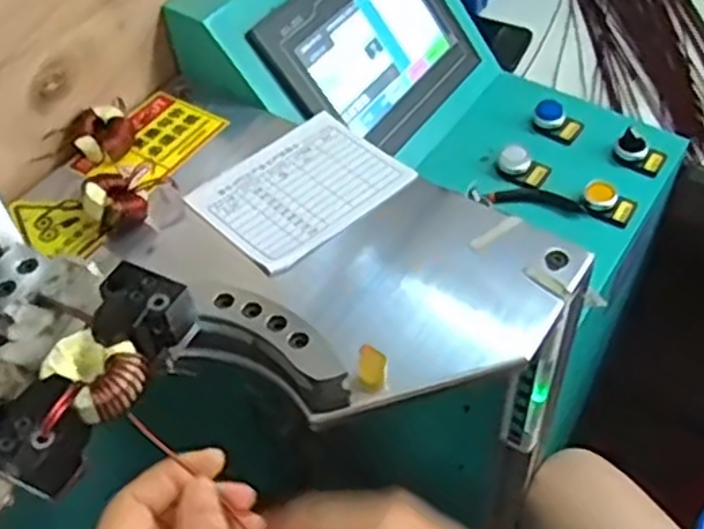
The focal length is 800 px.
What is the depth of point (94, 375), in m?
0.325
